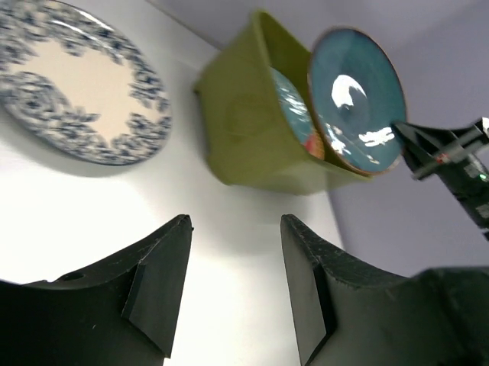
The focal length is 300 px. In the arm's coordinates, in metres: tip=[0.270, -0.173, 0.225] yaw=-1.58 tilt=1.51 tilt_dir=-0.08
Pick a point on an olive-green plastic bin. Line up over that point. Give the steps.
Olive-green plastic bin: at (255, 150)
Spot straight below the gripper: (62, 293)
Error right in the image ≈ 0.162 m
Error up in the image ≈ 0.215 m
Image right, in the arm's axes = (cos(yaw), sin(yaw)) = (cos(-1.58), sin(-1.58)) = (-0.009, -1.000)
Image up, in the arm's axes = (-sin(yaw), cos(yaw)) = (1.000, -0.009)
Move = error right × image right + error up × image up = 0.162 × (-0.009, -1.000) + 0.215 × (1.000, -0.009) = (0.214, -0.164) m
Goal = tip + move = (0.270, -0.173) + (0.214, -0.164) = (0.484, -0.337) m
Distance to move = √(0.214² + (-0.164)²) = 0.270 m
Already lined up (within 0.02 m)? 0.270 ≥ 0.02, so no
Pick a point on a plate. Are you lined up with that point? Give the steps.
Plate: at (77, 83)
Spot straight below the gripper: (62, 293)
Error right in the image ≈ -0.061 m, after correcting for the viewing angle (in raw pixels, the point is right of the landing spot)
Error up in the image ≈ 0.229 m
Image right, in the arm's axes = (cos(yaw), sin(yaw)) = (cos(-1.58), sin(-1.58)) = (-0.009, -1.000)
Image up, in the arm's axes = (-sin(yaw), cos(yaw)) = (1.000, -0.009)
Move = error right × image right + error up × image up = -0.061 × (-0.009, -1.000) + 0.229 × (1.000, -0.009) = (0.230, 0.059) m
Goal = tip + move = (0.270, -0.173) + (0.230, 0.059) = (0.500, -0.114) m
Distance to move = √(0.230² + 0.059²) = 0.237 m
Lined up (within 0.02 m)? 0.237 ≥ 0.02, so no
